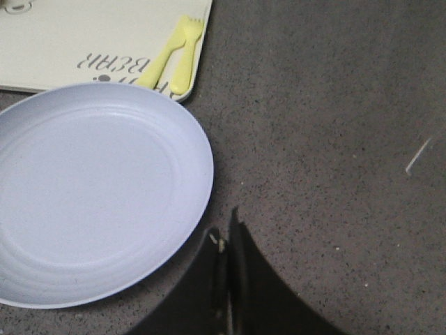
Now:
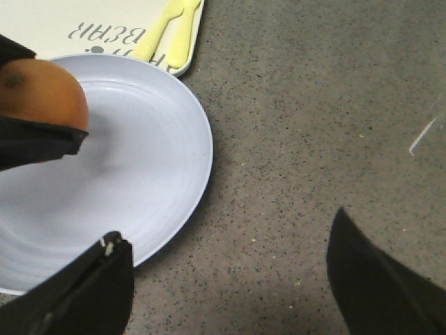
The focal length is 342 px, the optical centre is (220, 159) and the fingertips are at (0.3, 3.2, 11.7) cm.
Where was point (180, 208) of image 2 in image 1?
[181, 226]
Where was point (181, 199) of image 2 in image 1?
[183, 217]
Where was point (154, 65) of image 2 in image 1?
[157, 92]
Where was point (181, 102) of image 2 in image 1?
[183, 126]
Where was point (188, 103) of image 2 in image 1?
[190, 127]
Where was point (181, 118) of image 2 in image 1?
[183, 140]
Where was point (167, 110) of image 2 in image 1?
[170, 133]
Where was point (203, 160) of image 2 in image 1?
[204, 179]
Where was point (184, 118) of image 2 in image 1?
[186, 140]
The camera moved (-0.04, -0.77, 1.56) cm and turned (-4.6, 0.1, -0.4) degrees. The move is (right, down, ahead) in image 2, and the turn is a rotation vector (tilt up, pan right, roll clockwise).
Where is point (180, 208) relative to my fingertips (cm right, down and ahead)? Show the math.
Same point in image 1: (181, 226)
Lens distortion: small, but the parallax is too slight for a reliable depth
Estimated depth ~ 26.9 cm
Right of the camera = (x - centre x) * depth / focal length = (180 - 220) * 26.9 / 342 = -3.1 cm
Down from the camera = (y - centre y) * depth / focal length = (208 - 159) * 26.9 / 342 = 3.9 cm
Offset = (right, down, depth) - fingertips = (-3.1, 3.9, 26.9) - (0.3, 3.2, 11.7) = (-3.4, 0.7, 15.2) cm
Would the fingertips close on that exact spot? no
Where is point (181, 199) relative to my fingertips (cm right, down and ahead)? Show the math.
Same point in image 1: (183, 217)
Lens distortion: small, but the parallax is too slight for a reliable depth
Estimated depth ~ 27.7 cm
Right of the camera = (x - centre x) * depth / focal length = (181 - 220) * 27.7 / 342 = -3.2 cm
Down from the camera = (y - centre y) * depth / focal length = (199 - 159) * 27.7 / 342 = 3.2 cm
Offset = (right, down, depth) - fingertips = (-3.2, 3.2, 27.7) - (0.3, 3.2, 11.7) = (-3.5, 0.0, 16.0) cm
Would the fingertips close on that exact spot? no
